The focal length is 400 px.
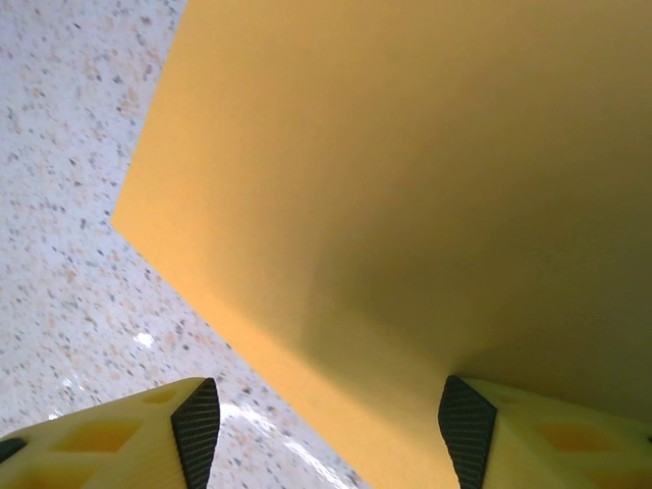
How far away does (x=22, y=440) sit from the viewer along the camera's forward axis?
0.205 ft

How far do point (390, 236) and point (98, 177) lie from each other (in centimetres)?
10.5

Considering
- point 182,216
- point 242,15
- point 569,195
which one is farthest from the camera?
point 182,216

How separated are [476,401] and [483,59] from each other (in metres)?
0.066

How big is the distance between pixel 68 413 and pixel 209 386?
131 millimetres

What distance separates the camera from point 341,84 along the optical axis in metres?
0.090

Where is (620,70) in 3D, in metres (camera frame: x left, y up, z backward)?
(-0.051, 0.031, -0.068)

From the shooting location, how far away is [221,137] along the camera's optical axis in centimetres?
10.9

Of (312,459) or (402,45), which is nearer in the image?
(402,45)

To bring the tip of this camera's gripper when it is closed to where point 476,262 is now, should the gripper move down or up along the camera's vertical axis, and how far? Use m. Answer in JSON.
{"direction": "up", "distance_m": 0.032}

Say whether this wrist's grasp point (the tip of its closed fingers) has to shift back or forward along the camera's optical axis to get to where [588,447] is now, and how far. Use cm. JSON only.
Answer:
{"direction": "back", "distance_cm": 3.3}

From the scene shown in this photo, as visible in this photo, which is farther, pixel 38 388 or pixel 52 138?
pixel 38 388

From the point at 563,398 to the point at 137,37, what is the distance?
144 millimetres

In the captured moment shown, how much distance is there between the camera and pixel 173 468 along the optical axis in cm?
6.8

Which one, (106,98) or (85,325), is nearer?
(106,98)

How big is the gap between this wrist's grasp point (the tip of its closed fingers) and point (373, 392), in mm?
14

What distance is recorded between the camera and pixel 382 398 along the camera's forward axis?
0.331 ft

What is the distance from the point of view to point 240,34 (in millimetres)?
100

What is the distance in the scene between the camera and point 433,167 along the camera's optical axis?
84 mm

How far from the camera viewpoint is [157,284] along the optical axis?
13.2 centimetres

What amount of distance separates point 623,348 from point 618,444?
0.072ft

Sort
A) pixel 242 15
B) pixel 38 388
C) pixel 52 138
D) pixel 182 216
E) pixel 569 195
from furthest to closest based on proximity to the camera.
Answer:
pixel 38 388, pixel 52 138, pixel 182 216, pixel 242 15, pixel 569 195

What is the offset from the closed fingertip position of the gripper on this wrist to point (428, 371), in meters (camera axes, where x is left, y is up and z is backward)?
(-0.022, 0.006, -0.001)

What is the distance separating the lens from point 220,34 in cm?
10.3

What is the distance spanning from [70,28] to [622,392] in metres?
0.180

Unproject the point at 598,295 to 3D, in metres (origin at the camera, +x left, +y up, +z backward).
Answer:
(-0.052, -0.009, -0.075)

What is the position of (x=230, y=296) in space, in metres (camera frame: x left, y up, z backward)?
(0.029, -0.014, -0.118)
